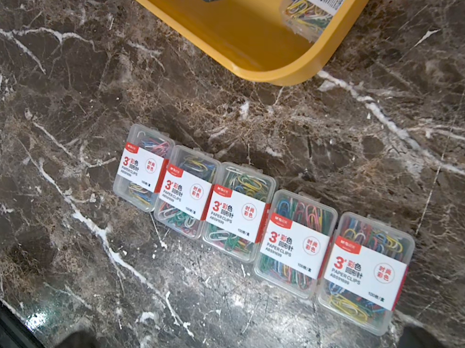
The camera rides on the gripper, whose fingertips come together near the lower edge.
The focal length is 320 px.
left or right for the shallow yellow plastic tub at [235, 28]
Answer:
left
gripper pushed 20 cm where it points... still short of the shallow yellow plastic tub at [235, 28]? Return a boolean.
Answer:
true
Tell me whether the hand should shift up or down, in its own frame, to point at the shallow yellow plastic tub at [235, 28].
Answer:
up
